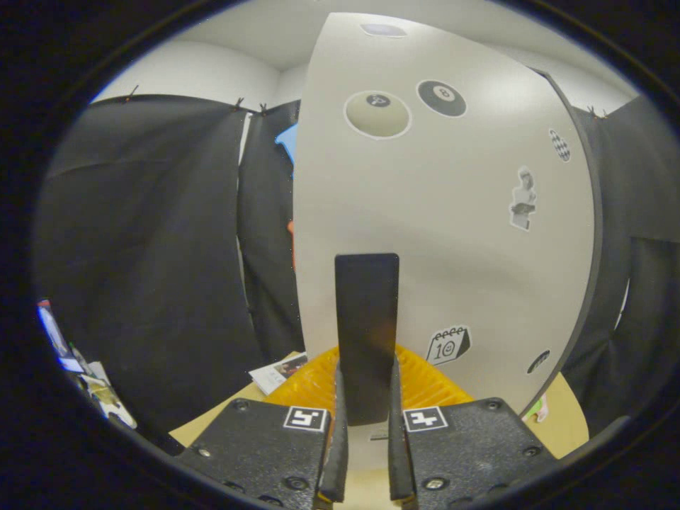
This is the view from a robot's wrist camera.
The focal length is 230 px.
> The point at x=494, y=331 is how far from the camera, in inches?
about 5.8 in
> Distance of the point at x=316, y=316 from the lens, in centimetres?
about 13.1 cm
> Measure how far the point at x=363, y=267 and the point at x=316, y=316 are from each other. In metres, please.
about 0.051 m
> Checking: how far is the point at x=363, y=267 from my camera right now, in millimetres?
about 105 mm
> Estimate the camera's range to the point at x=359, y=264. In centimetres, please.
about 10.5 cm
